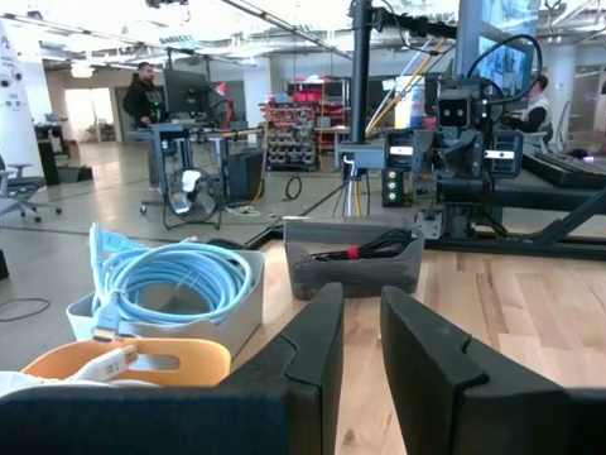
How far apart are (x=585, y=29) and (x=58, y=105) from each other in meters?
5.377

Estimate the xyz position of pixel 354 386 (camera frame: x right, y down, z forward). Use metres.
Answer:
(0.042, 0.128, 0.325)

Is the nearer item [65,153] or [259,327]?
[259,327]

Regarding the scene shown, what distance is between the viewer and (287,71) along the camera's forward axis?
14.361 feet

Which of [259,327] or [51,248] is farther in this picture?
[51,248]

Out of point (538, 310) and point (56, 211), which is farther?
point (56, 211)

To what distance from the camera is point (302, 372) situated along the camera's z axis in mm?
62

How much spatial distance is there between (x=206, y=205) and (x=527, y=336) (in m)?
3.318

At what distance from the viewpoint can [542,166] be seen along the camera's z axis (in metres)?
0.999

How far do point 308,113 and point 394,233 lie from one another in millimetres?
3869

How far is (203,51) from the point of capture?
14.341 ft

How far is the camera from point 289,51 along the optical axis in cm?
429.7

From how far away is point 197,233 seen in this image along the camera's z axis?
2.970 m

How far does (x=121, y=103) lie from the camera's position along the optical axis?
180.87 inches

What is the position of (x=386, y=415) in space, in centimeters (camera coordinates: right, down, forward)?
(6.2, 13.8, 29.5)

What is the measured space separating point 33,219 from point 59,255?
94.6 cm

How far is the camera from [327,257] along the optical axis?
0.545 m

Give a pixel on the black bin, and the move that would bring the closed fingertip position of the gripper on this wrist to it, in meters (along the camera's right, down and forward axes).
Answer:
(351, 278), offset (0.046, 0.045, 0.407)
